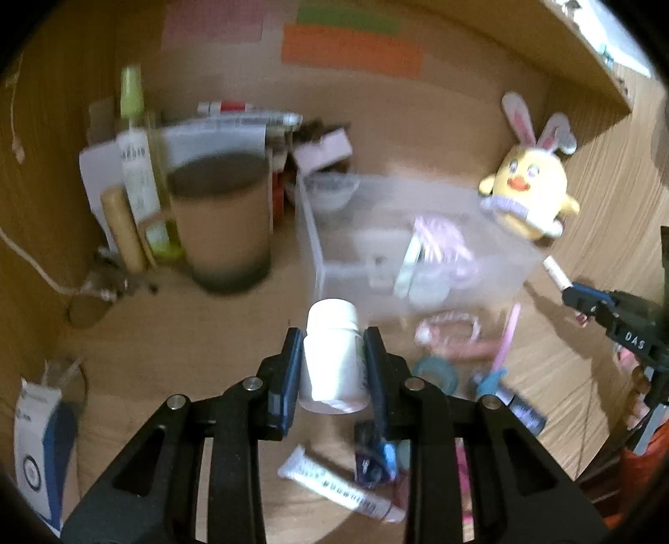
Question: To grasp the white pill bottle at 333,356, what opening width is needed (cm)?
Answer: To fit around the white pill bottle at 333,356, the fingers should spread 2.5 centimetres.

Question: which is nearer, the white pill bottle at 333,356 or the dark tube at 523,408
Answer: Looking at the white pill bottle at 333,356 and the dark tube at 523,408, what sits nearer the lens is the white pill bottle.

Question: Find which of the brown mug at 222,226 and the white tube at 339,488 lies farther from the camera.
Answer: Comparing how far the brown mug at 222,226 and the white tube at 339,488 are from the camera, the farther is the brown mug.

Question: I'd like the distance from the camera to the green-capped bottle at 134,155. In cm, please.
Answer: The distance between the lens and the green-capped bottle at 134,155 is 15.4 centimetres.

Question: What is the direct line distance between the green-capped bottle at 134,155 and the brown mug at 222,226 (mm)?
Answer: The green-capped bottle at 134,155 and the brown mug at 222,226 sit about 111 millimetres from each other.

